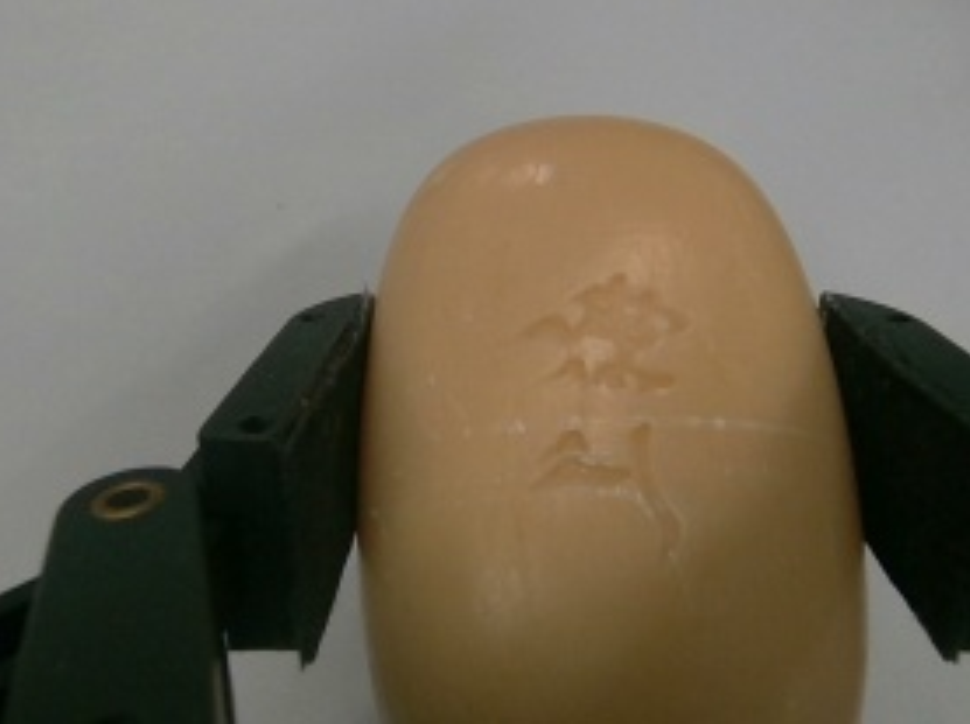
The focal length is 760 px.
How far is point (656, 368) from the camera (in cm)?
7.8
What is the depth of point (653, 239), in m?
0.085
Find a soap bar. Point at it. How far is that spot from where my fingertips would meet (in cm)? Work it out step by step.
Where the fingertips would meet: at (579, 355), depth ≈ 11.4 cm
Soap bar: at (611, 519), depth ≈ 7.2 cm
Forward = object depth - fingertip depth = 7.2 - 11.4 = -4.2 cm
Right of the fingertips ≈ -0.1 cm
Down from the fingertips ≈ 1.3 cm
Distance = √(forward² + right² + down²) = √((-4.2)² + (-0.1)² + 1.3²) = 4.4 cm
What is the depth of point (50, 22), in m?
0.198
